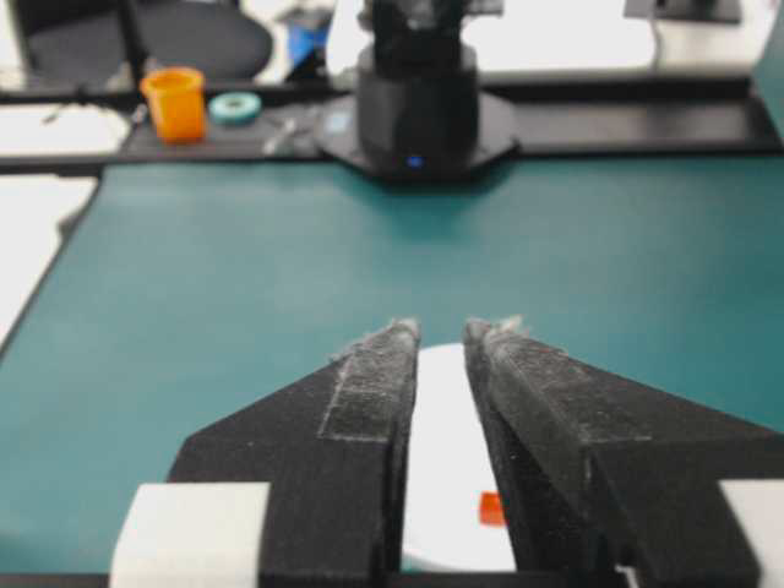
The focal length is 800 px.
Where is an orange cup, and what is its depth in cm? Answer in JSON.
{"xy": [175, 103], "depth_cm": 79.5}
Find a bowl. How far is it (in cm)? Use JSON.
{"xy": [441, 466], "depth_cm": 47.0}
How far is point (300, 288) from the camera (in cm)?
63.5
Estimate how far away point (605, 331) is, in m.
0.590
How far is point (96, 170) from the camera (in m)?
0.782
